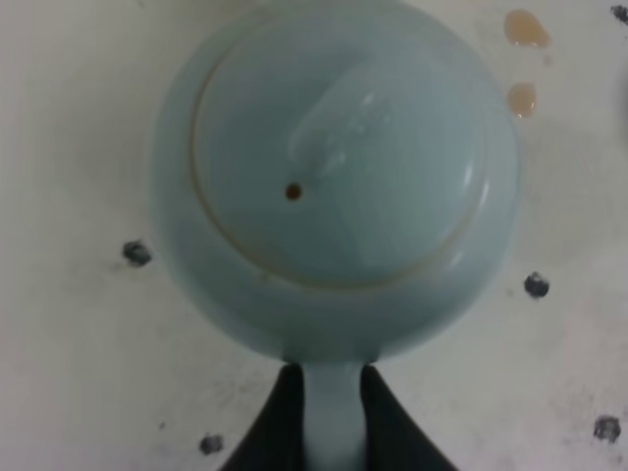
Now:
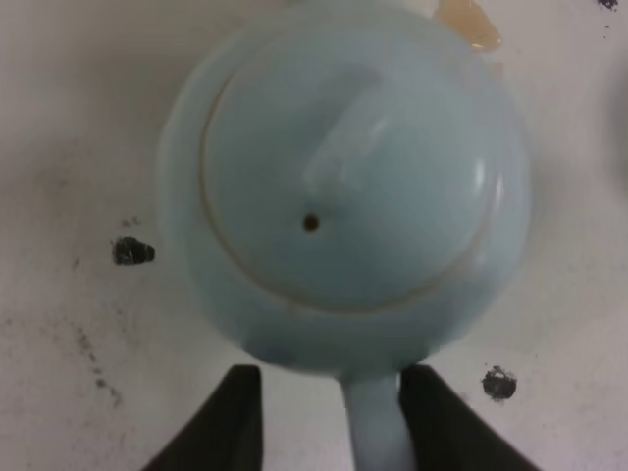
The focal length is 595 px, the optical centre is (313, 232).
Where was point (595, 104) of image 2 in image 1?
[615, 87]
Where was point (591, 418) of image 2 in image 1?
[604, 315]
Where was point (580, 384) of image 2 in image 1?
[596, 289]
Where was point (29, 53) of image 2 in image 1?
[220, 24]
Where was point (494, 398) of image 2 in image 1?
[532, 294]
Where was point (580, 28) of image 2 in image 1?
[606, 34]
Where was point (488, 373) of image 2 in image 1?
[528, 275]
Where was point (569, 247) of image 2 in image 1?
[593, 188]
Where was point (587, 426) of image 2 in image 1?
[601, 321]
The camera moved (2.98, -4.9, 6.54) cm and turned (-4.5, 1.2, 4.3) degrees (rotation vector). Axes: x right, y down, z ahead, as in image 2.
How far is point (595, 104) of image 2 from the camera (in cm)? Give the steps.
Same point in image 1: (615, 87)
Lens distortion: small
Without the rotation = (615, 87) rotated by (4.5, -1.2, -4.3) degrees = (593, 16)
Shift in y = 16 - 104 = -88 px
Pixels from centre = 16 - 232 = -216 px
Depth = (focal length * move down - pixels from centre * move ahead) / shift = (595 * (-4.9) - (-216) * 6.54) / (-88) = (-2915.5 - (-1412.64)) / (-88) = -1502.86 / (-88) = 17.1 cm
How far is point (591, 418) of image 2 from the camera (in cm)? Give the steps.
Same point in image 1: (604, 315)
Lens distortion: small
Without the rotation = (604, 315) rotated by (4.5, -1.2, -4.3) degrees = (590, 246)
Shift in y = 246 - 418 = -172 px
Pixels from centre = 246 - 232 = 14 px
Depth = (focal length * move down - pixels from centre * move ahead) / shift = (595 * (-4.9) - 14 * 6.54) / (-172) = (-2915.5 - 91.56) / (-172) = -3007.06 / (-172) = 17.5 cm
